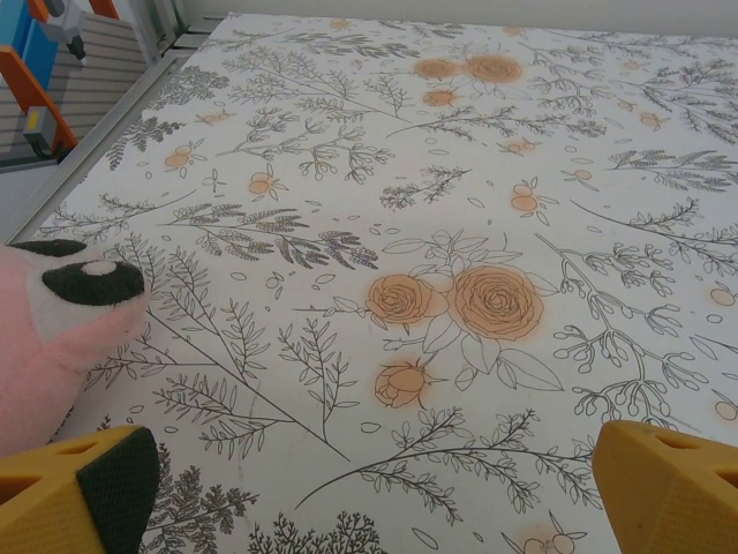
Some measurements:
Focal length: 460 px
Q: How far back from the lens is point x=467, y=177?
(1) 5 inches
(2) 10 inches
A: (2) 10 inches
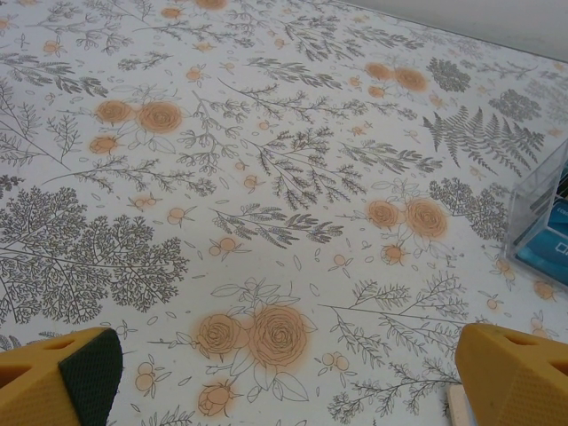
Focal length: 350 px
Q: How far back from the lens is point x=175, y=298?
(1) 4 inches
(2) 3 inches
(3) 10 inches
(4) 6 inches
A: (3) 10 inches
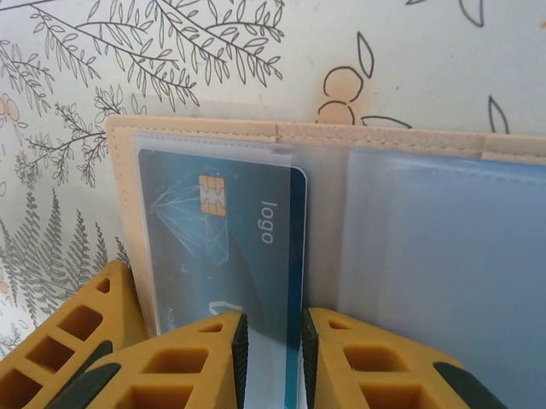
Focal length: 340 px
Q: How far back from the lens is point x=122, y=181?
(1) 5 inches
(2) 7 inches
A: (1) 5 inches
